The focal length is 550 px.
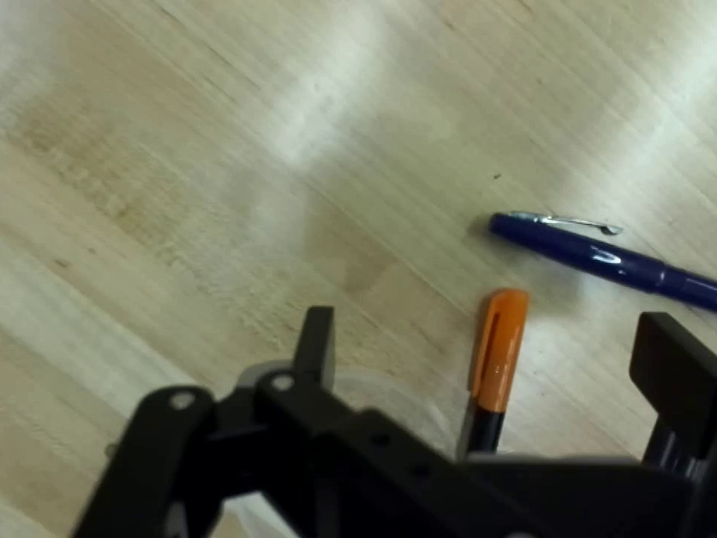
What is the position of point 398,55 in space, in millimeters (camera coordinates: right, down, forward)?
(13, -69, 177)

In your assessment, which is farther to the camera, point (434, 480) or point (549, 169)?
point (549, 169)

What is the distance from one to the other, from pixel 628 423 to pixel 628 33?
0.442 ft

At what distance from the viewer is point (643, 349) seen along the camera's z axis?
15.1 cm

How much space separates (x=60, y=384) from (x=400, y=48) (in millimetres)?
164

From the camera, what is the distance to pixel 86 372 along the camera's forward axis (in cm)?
19.6

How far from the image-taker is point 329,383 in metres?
0.138

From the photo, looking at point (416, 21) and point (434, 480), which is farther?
point (416, 21)

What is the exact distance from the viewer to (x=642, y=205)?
18.2cm

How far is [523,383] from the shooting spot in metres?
0.193

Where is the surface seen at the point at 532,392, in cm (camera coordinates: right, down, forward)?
(6.2, 4.4, 19.3)

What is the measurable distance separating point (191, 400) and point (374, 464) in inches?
1.63

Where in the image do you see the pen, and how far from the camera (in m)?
(662, 277), 0.175 m

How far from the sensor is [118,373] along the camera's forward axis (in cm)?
19.6

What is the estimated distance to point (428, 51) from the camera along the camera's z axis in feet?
0.580

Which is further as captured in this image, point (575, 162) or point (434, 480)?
point (575, 162)

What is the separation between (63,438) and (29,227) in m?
0.075

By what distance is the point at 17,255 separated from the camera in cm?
19.1
